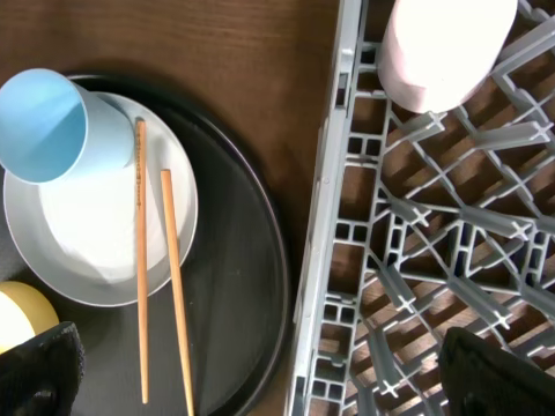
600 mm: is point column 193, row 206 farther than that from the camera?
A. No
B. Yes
A

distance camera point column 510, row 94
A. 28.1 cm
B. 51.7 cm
A

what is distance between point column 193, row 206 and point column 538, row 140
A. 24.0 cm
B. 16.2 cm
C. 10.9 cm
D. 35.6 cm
A

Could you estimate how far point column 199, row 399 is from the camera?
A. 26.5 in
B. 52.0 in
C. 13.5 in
C

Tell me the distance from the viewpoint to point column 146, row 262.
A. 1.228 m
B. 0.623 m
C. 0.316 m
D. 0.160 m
C

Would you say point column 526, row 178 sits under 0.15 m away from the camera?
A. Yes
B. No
B

